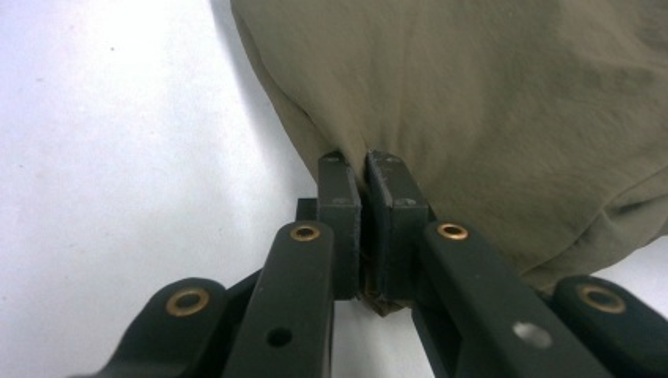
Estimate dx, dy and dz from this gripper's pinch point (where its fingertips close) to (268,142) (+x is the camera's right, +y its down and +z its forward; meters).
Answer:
(-0.031, -0.022, 0.003)

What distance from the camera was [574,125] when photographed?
9.1 centimetres

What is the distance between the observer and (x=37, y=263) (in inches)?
3.52

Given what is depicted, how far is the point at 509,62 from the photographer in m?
0.105

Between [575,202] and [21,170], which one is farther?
[21,170]

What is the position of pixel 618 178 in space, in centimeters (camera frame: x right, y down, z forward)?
(6.4, -0.2, 7.6)

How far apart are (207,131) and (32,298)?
0.064 metres

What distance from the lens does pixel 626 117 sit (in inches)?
3.45

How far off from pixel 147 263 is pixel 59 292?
0.070 feet

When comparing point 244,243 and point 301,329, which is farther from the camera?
point 244,243

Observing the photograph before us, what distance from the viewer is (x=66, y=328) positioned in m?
0.085

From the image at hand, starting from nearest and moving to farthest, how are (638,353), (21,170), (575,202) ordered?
(638,353), (575,202), (21,170)

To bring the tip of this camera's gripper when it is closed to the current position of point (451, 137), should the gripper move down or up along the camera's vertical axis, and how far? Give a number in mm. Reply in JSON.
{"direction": "up", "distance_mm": 21}

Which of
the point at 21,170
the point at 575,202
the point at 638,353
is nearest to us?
the point at 638,353

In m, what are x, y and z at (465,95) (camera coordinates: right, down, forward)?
(0.040, -0.028, 0.103)

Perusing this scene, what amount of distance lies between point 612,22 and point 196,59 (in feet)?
0.468

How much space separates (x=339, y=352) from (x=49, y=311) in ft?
0.248

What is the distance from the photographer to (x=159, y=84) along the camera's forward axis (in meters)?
0.117

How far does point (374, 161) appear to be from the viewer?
86 millimetres

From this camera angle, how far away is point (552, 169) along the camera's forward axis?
86 mm

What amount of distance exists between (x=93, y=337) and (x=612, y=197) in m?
0.126

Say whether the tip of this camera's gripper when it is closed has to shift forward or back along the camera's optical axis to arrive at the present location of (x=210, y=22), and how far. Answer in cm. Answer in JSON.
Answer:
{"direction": "forward", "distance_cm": 1.9}

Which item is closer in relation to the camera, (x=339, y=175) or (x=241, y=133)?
(x=339, y=175)

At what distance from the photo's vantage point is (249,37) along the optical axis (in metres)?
0.119

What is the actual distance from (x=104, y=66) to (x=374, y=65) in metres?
0.091

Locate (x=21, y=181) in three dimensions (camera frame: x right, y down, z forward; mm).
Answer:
(-89, -2, 96)

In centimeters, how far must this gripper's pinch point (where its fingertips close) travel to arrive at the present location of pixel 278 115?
4.3
